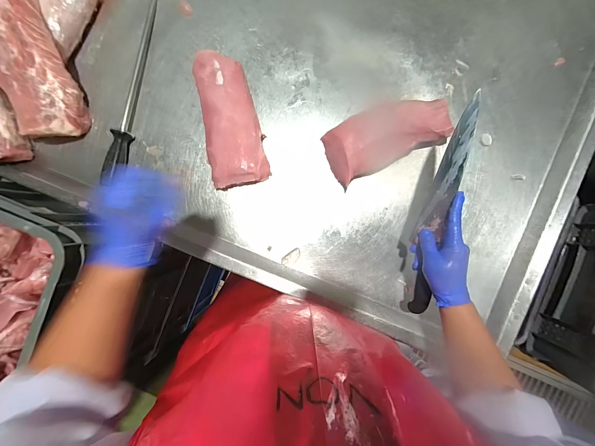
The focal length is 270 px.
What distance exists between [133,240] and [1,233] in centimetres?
49.7

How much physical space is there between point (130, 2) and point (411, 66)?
2.014 ft

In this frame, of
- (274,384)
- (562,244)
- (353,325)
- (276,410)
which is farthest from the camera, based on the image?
(562,244)

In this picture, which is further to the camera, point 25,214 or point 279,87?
point 279,87

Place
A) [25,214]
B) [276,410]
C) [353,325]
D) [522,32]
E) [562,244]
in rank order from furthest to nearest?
[562,244] → [522,32] → [25,214] → [353,325] → [276,410]

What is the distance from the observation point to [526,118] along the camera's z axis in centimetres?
52.4

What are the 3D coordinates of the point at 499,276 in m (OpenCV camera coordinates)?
(0.391, 0.104, 0.529)

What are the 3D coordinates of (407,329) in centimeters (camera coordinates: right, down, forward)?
(21.3, 20.5, 52.8)

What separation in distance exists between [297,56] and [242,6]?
0.16 m

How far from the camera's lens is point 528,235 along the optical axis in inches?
20.33

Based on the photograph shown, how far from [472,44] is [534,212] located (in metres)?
0.35

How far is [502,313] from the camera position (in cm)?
51.8

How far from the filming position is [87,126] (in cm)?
58.8

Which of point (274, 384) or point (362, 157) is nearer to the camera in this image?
point (274, 384)

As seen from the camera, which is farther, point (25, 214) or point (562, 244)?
point (562, 244)

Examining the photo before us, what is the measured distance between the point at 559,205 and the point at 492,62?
295 millimetres

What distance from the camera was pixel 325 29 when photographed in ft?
1.84

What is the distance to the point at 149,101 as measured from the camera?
59.0cm

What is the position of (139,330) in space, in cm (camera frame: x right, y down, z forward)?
(-46.5, 31.7, 80.4)

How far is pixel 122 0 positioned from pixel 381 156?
2.140 feet

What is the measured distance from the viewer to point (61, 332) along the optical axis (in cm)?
31.3

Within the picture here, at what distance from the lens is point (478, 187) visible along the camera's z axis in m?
0.54

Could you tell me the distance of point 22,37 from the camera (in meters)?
0.51
